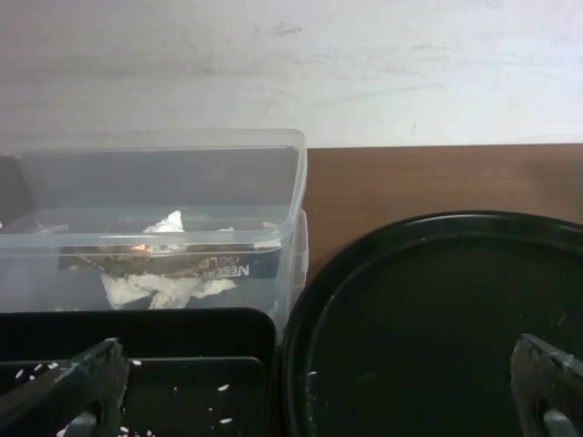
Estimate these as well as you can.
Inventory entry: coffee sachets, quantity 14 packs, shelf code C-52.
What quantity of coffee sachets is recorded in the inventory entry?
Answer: 14 packs
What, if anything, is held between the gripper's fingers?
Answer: Nothing
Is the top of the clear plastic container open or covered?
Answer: Open
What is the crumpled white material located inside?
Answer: A clear plastic container
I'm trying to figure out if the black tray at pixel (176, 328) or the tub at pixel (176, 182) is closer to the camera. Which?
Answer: The black tray
